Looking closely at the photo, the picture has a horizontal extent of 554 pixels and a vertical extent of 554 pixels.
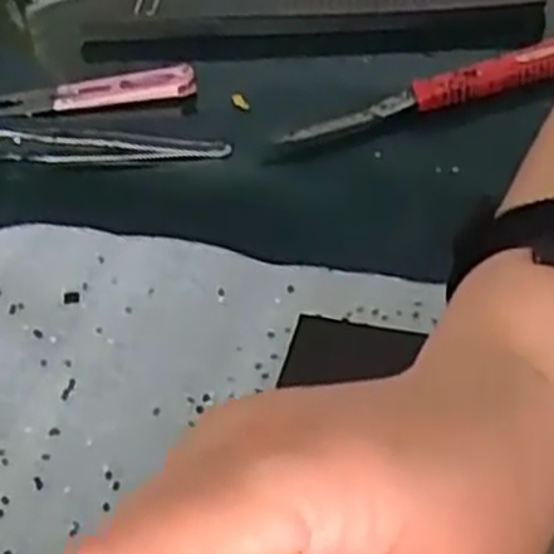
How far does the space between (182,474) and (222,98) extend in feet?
1.043

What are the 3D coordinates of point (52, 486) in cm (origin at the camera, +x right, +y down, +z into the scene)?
(-6.6, 6.1, 28.3)

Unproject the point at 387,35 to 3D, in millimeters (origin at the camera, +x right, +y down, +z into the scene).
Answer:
(60, -130, 515)

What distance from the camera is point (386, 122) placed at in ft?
1.424

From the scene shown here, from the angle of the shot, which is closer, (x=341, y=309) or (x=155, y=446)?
(x=155, y=446)

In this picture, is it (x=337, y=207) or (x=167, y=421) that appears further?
(x=337, y=207)

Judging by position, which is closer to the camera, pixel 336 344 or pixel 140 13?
pixel 336 344

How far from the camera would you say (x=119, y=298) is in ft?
1.142

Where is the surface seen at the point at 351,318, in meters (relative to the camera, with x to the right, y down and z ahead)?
(0.025, 0.014, 0.330)

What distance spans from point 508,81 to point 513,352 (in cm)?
24.3

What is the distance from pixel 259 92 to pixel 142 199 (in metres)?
0.088

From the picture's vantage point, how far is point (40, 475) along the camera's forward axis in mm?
286

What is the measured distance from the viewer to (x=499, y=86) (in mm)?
447

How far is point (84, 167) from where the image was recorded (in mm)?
432

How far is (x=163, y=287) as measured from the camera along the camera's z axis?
349 mm

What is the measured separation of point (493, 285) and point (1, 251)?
200 mm

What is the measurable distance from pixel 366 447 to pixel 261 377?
0.399 ft

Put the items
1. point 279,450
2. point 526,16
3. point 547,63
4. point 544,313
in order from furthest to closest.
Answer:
1. point 526,16
2. point 547,63
3. point 544,313
4. point 279,450

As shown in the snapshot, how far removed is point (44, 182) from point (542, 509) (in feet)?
0.942

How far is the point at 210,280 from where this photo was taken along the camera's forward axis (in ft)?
1.145

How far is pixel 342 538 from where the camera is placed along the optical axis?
0.611 ft

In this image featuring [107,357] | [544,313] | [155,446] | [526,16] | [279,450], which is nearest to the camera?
[279,450]

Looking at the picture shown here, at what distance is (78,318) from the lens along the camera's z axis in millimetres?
343
